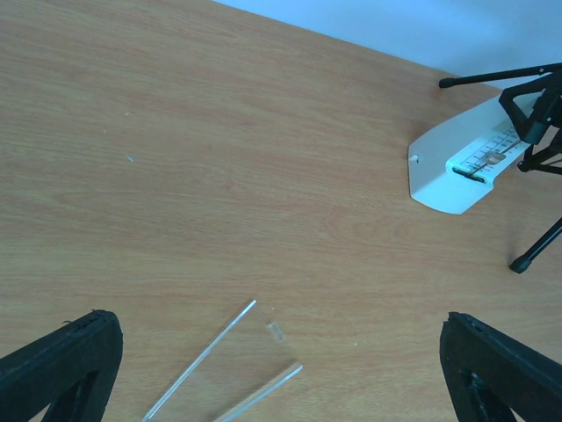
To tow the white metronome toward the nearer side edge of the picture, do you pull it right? yes
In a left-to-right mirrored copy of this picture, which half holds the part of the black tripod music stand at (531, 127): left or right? left
